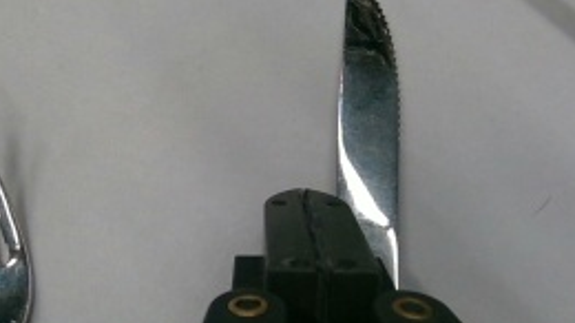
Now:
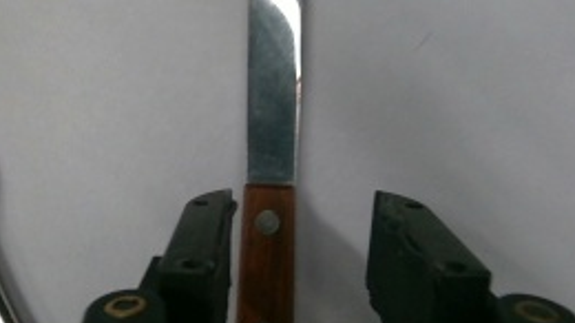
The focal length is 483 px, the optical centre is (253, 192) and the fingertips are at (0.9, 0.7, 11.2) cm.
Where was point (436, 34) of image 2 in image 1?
[557, 199]
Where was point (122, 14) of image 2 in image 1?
[209, 143]
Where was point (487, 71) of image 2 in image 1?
out of view
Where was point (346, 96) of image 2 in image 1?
[455, 260]
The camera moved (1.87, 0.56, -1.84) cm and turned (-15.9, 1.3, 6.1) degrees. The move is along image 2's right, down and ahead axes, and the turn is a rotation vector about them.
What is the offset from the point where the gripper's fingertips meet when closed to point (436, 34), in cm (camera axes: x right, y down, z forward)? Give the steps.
In image 1: (557, 199)
Lens distortion: small
Corrected for the turn = (557, 199) rotated by (15.9, -1.3, -6.1) degrees = (547, 30)
Disparity in x = 547 - 436 = 111 px
Pixels from centre = 547 - 253 = 294 px
Depth = (focal length * move right - pixels from centre * move ahead) / disparity = (483 * 1.87 - 294 * (-1.84)) / 111 = (903.21 - (-540.96)) / 111 = 1444.17 / 111 = 13.0 cm
Right of the camera = (x - centre x) * depth / focal length = (436 - 253) * 13.0 / 483 = 4.9 cm
Down from the camera = (y - centre y) * depth / focal length = (34 - 192) * 13.0 / 483 = -4.3 cm
Offset = (right, down, depth) - fingertips = (4.9, -4.3, 13.0) - (0.9, 0.7, 11.2) = (4.0, -5.0, 1.8) cm
Would closing now pinch that exact spot? no
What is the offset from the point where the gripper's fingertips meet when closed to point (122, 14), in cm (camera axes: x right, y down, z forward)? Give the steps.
In image 1: (209, 143)
Lens distortion: small
Corrected for the turn = (209, 143) rotated by (15.9, -1.3, -6.1) degrees = (182, 6)
Disparity in x = 182 - 122 = 60 px
Pixels from centre = 182 - 253 = -71 px
Depth = (focal length * move right - pixels from centre * move ahead) / disparity = (483 * 1.87 - (-71) * (-1.84)) / 60 = (903.21 - 130.64) / 60 = 772.57 / 60 = 12.9 cm
Right of the camera = (x - centre x) * depth / focal length = (122 - 253) * 12.9 / 483 = -3.5 cm
Down from the camera = (y - centre y) * depth / focal length = (14 - 192) * 12.9 / 483 = -4.8 cm
Offset = (right, down, depth) - fingertips = (-3.5, -4.8, 12.9) - (0.9, 0.7, 11.2) = (-4.4, -5.5, 1.7) cm
Would closing now pinch that exact spot? no
